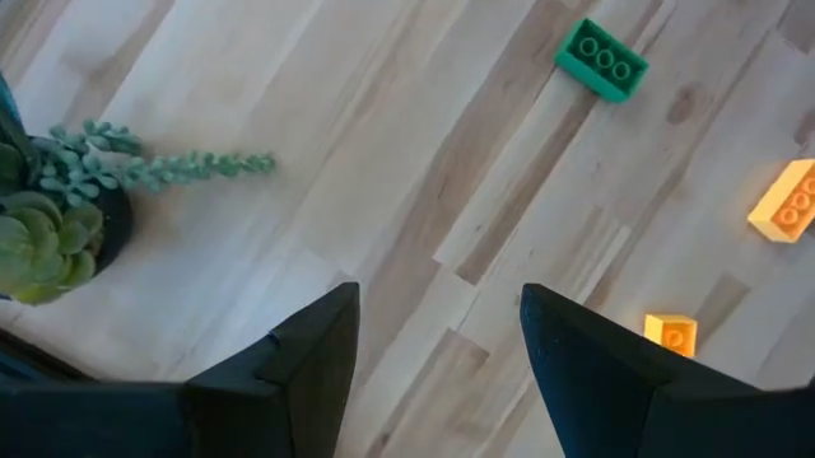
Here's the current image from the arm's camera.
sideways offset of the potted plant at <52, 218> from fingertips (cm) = left 22.0
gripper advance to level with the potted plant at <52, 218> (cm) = 13.0
